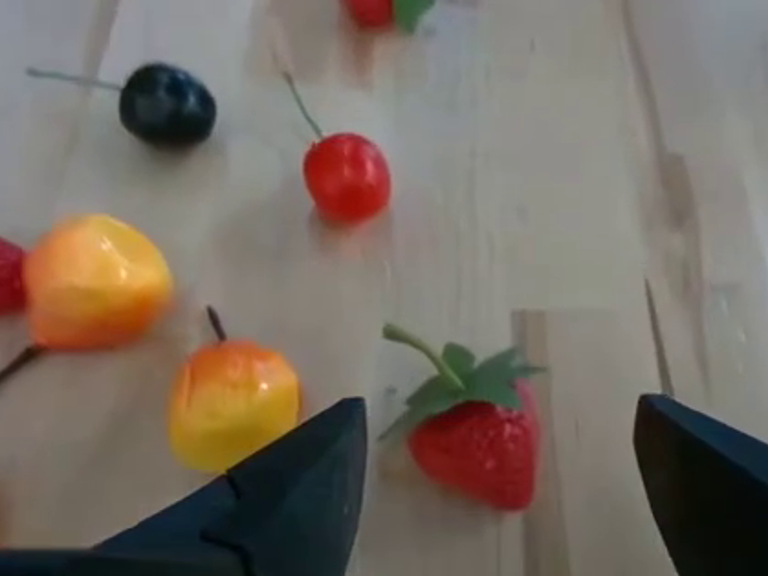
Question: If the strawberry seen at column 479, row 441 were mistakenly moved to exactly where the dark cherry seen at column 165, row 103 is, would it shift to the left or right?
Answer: left

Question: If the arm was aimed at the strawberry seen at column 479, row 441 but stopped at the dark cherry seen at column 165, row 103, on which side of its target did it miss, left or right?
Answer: left

